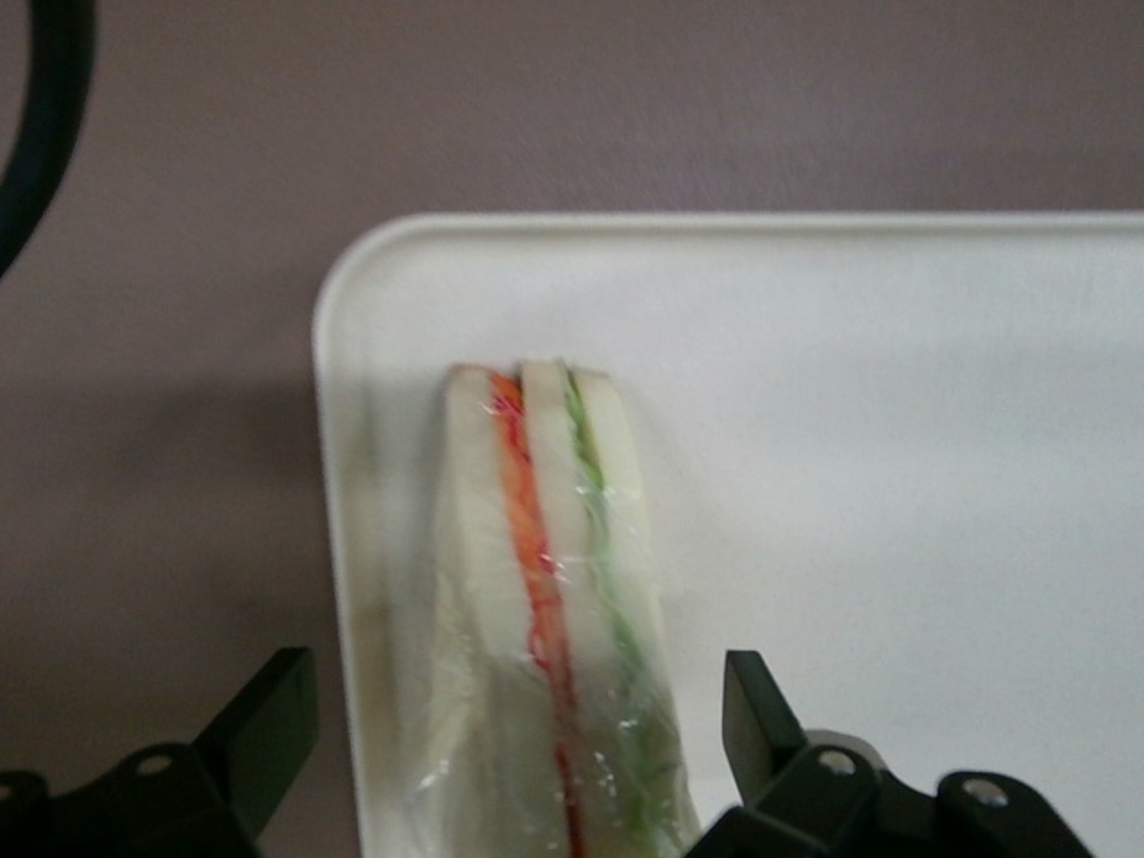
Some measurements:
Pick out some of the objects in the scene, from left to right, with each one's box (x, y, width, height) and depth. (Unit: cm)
white tray: [315, 216, 829, 642]; 21.7 cm
wrapped sandwich: [416, 363, 281, 495]; 15.4 cm

